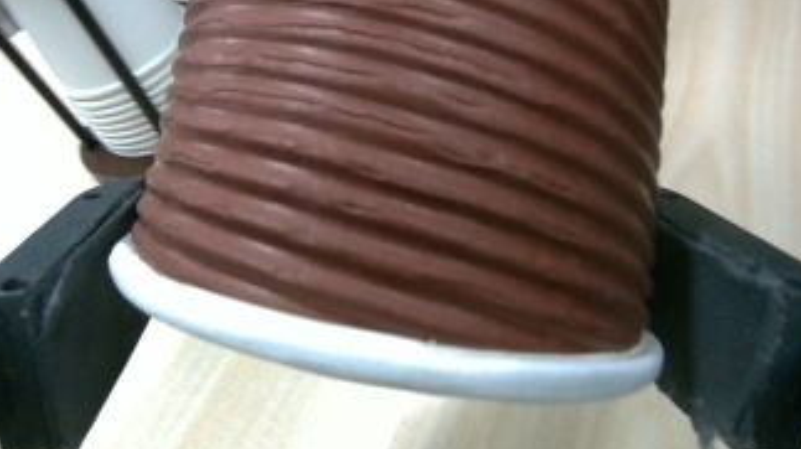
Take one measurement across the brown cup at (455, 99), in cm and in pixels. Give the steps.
Actual size ≈ 6.2 cm
Edge pixels: (174, 82), (659, 112)
Size in pixels = sqrt((659 - 174)^2 + (112 - 82)^2) = 486 px
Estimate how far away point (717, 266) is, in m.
0.07
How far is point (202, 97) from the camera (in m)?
0.06
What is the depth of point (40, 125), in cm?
36.0
